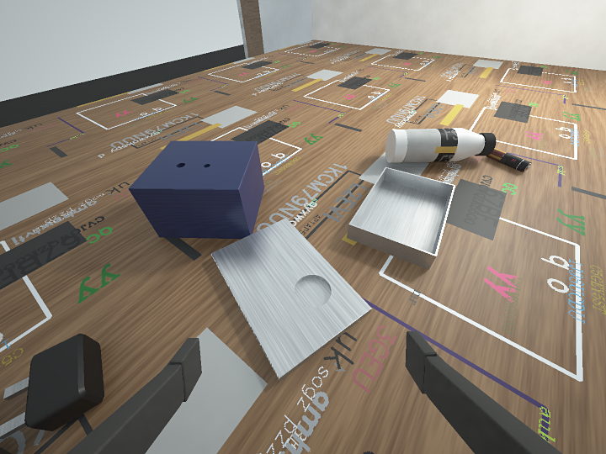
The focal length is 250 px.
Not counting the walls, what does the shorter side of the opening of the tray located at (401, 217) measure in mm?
77mm
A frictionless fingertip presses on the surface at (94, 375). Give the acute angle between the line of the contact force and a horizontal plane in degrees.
0°
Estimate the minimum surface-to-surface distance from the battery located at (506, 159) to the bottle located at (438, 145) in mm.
7mm
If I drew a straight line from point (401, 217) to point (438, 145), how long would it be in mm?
127mm
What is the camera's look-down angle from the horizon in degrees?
45°
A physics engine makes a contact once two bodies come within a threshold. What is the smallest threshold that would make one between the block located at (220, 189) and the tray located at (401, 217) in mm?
99mm
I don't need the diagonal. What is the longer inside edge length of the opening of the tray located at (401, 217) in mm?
114mm
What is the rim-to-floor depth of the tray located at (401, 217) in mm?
18mm
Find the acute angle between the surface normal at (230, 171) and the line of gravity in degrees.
0°
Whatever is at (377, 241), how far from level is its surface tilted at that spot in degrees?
90°
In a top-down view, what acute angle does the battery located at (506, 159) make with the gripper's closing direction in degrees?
59°
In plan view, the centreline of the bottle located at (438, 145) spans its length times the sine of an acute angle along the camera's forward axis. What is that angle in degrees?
0°
